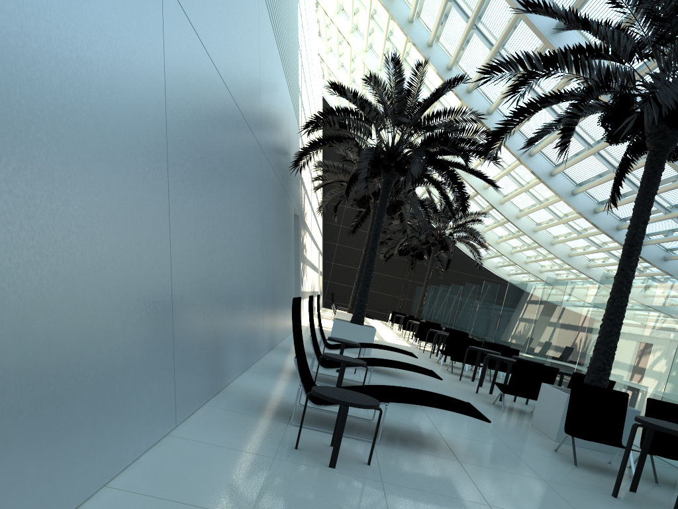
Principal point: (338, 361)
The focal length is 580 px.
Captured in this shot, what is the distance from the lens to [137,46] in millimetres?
3598

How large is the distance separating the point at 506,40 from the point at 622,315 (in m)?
10.9

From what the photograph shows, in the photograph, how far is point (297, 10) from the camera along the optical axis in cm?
1631

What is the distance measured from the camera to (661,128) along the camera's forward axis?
760 cm

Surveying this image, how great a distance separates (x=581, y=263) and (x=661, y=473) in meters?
20.2

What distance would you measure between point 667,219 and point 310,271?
1270 cm

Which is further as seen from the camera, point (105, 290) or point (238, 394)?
point (238, 394)

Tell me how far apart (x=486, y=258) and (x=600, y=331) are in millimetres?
29634

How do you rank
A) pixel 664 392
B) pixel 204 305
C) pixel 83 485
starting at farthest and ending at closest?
1. pixel 664 392
2. pixel 204 305
3. pixel 83 485

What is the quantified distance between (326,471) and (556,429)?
4574mm

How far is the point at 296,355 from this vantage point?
5274mm

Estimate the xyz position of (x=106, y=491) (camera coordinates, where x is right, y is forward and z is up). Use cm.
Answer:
(-124, 306, -69)

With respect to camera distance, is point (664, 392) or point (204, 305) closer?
point (204, 305)

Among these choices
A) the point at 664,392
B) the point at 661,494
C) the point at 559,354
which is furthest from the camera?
the point at 559,354

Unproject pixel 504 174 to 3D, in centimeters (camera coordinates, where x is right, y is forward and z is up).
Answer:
(631, 2195, 712)

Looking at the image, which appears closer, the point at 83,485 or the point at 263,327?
the point at 83,485

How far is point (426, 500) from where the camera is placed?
4.09 m

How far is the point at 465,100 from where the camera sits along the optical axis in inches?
738

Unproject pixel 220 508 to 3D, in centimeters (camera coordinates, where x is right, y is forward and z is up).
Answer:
(-65, 318, -80)

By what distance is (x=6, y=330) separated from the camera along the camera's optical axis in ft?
7.24

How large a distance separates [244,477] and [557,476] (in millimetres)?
3439

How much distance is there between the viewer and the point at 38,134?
2.43 m

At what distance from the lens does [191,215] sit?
4887 mm
